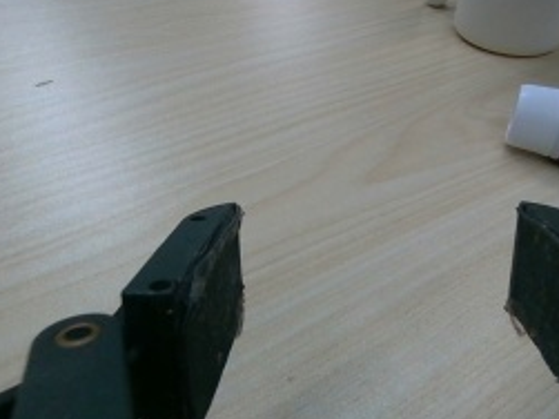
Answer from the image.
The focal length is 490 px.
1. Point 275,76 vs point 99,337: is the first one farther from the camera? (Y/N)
Y.
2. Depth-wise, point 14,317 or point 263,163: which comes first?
Point 14,317.
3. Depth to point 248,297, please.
About 154 millimeters.
